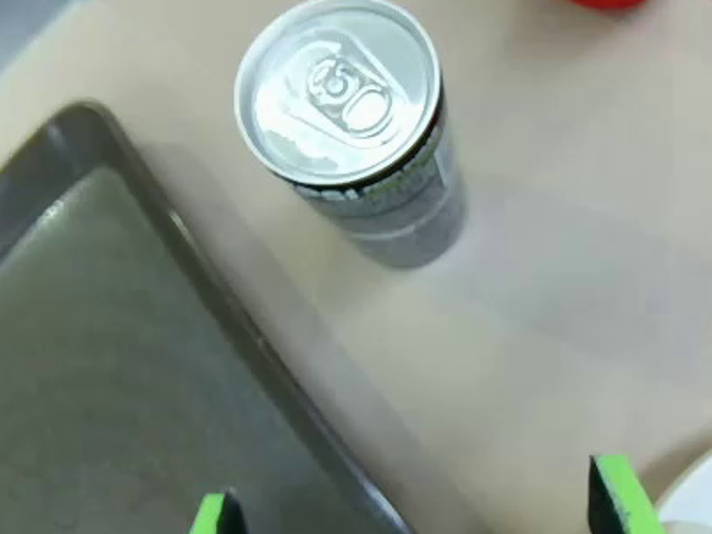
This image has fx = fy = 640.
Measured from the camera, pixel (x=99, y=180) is 11.3in away.
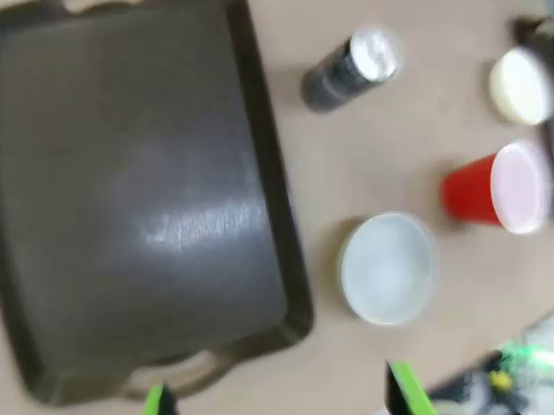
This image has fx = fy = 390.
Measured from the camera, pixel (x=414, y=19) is 18.5in away.
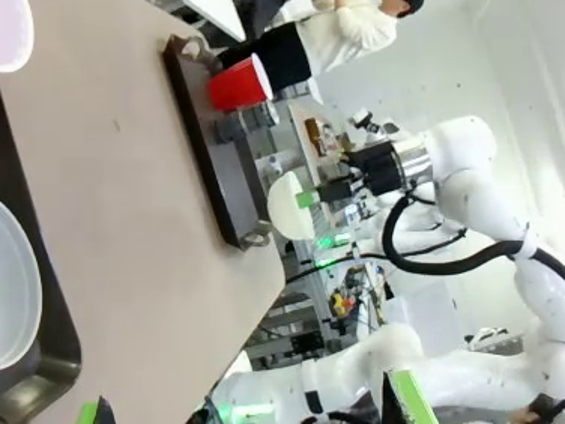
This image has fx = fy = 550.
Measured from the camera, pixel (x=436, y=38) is 181.4in away.
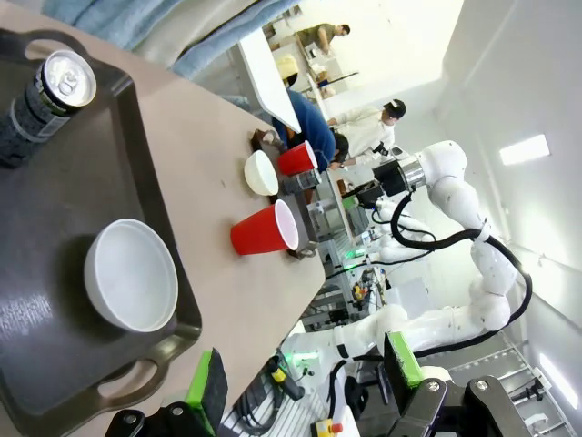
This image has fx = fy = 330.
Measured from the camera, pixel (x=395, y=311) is 38.4in away.
